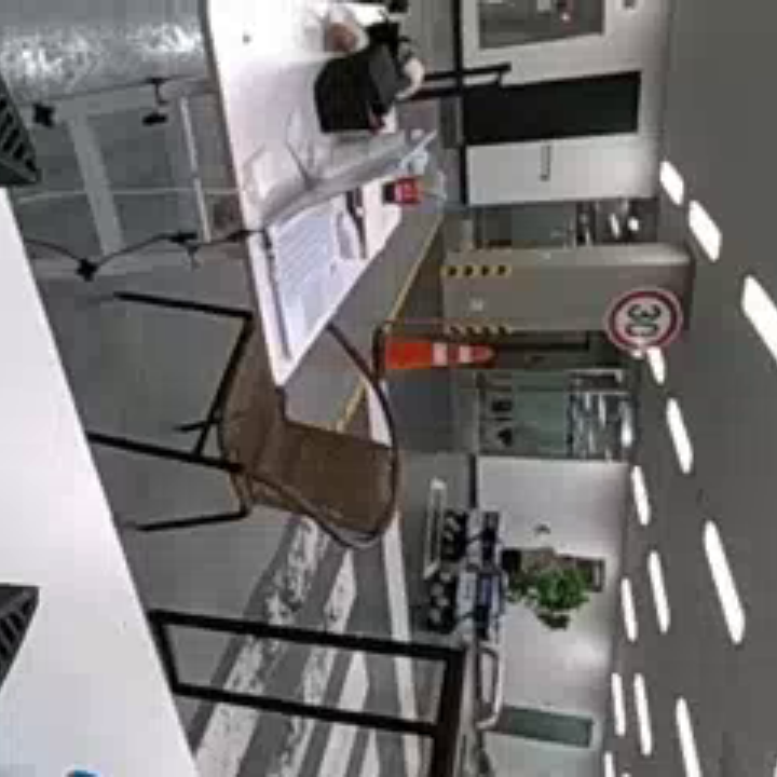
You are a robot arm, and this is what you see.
Would you say the round red-rimmed sign @ x=645, y=318 is wider than 2ft? (yes/no)

no

